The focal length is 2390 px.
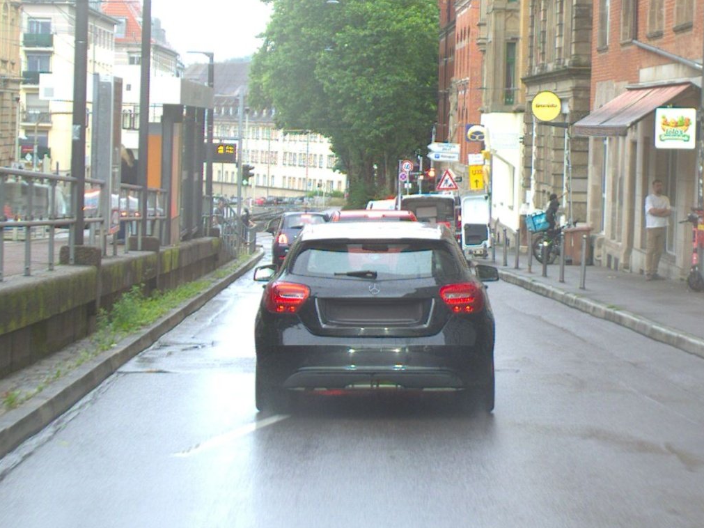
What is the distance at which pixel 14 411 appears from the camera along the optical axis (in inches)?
610

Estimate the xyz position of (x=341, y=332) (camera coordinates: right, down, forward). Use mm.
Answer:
(-71, 478, 16699)

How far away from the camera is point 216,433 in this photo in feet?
53.4

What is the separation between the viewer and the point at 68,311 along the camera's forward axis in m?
20.2

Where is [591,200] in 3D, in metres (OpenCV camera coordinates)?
(5.83, -1.53, 58.13)

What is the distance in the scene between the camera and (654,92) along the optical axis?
155 feet

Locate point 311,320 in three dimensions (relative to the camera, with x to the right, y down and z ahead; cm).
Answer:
(-29, 40, 1678)

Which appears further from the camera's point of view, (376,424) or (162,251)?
(162,251)

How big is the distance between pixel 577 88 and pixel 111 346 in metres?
44.3

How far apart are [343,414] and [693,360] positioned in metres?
7.67

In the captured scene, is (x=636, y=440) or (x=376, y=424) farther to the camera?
(x=376, y=424)

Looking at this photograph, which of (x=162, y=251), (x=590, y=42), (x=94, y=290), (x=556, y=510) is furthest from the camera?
(x=590, y=42)

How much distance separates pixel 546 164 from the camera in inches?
2998

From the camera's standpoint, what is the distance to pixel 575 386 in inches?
780

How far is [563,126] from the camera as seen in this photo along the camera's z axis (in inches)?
2794

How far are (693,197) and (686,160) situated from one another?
0.75 metres

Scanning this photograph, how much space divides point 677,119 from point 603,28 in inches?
834

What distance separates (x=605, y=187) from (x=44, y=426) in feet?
156

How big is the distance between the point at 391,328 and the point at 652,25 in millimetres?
36199

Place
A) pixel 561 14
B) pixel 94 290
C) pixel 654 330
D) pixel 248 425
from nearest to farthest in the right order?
pixel 248 425 < pixel 94 290 < pixel 654 330 < pixel 561 14

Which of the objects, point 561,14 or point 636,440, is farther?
point 561,14

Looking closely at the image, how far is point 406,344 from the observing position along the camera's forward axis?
16529 millimetres

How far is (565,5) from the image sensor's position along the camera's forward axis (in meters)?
71.5
